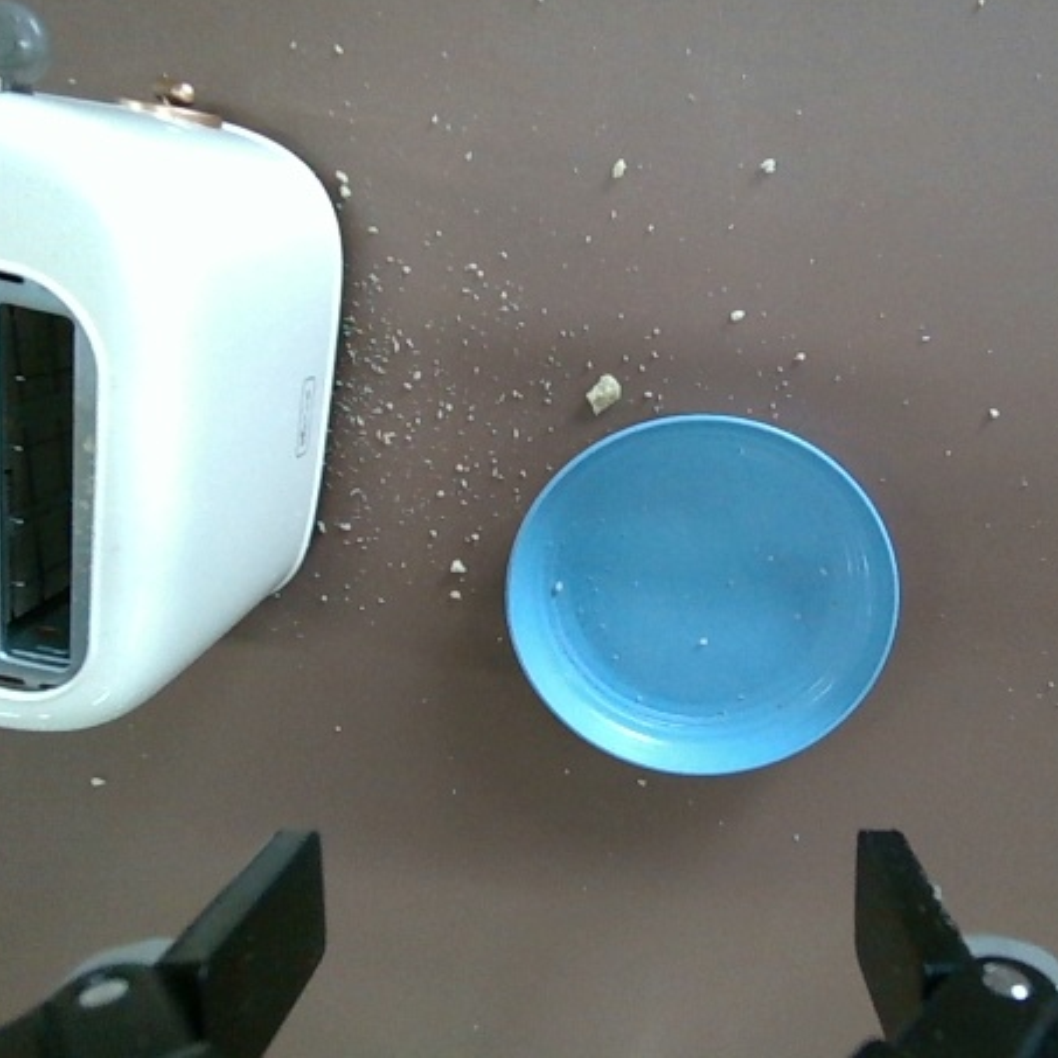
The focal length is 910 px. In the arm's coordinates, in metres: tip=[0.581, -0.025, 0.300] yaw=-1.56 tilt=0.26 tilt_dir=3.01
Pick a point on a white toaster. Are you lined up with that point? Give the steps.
White toaster: at (176, 381)
Going straight down, the gripper lands at: (648, 437)
Error right in the image ≈ -0.150 m
Error up in the image ≈ 0.057 m
Image right, in the arm's axes = (cos(yaw), sin(yaw)) = (cos(-1.56), sin(-1.56)) = (0.011, -1.000)
Image up, in the arm's axes = (-sin(yaw), cos(yaw)) = (1.000, 0.011)
Move = error right · image right + error up · image up = -0.150 · (0.011, -1.000) + 0.057 · (1.000, 0.011) = (0.055, 0.151) m
New position = tip + move = (0.581, -0.025) + (0.055, 0.151) = (0.636, 0.126) m
Distance to move = √(0.055² + 0.151²) = 0.161 m
Lined up (within 0.02 m)? 0.161 ≥ 0.02, so no
